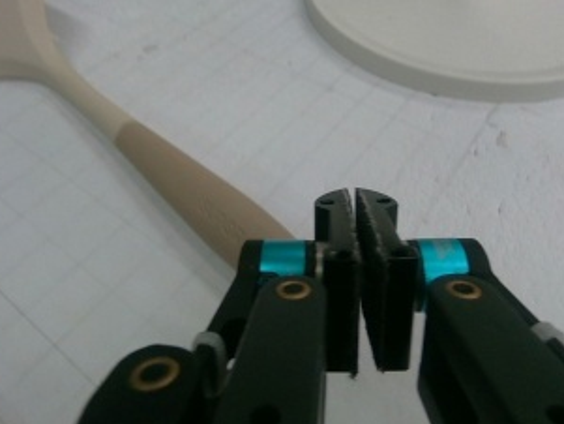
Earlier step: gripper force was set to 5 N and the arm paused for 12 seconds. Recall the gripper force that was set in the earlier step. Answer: The gripper force was set to 5 N.
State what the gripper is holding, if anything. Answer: The gripper doesn't appear to be holding anything, as its jaws are nearly closed with only a thin empty gap between them.
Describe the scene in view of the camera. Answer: A black gripper with bright blue bands reaches in from the bottom over a white surface marked with faint grid lines. A beige and tan utensil, which looks like a spatula or spoon, lies on the left. Part of a pale, rounded object, possibly a plate or lid, is visible at the top right.
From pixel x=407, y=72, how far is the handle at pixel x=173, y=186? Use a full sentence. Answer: Going straight from pixel x=407, y=72 to the handle at pixel x=173, y=186 covers 5.1 in.
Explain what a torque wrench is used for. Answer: A torque wrench is used to tighten a bolt or nut to a specific torque.
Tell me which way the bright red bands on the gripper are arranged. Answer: The bands on the gripper are blue, not red, and there is one on each side of the jaws.
